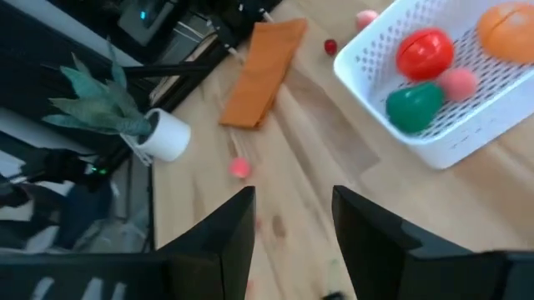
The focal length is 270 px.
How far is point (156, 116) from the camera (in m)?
0.567
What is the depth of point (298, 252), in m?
0.321
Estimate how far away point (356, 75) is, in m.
0.312
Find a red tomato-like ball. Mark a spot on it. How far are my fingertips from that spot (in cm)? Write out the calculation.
Where the fingertips would meet: pixel (298, 197), depth ~ 10.9 cm
Red tomato-like ball: pixel (425, 52), depth ~ 27.4 cm
Ahead = object depth - fingertip depth = 27.4 - 10.9 = 16.5 cm
Right of the fingertips ~ 14.6 cm
Down from the fingertips ~ -11.9 cm
Total distance = sqrt(ahead**2 + right**2 + down**2) = sqrt(16.5**2 + 14.6**2 + (-11.9)**2) = 25.0 cm
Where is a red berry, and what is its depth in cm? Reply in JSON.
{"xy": [330, 45], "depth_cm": 41.2}
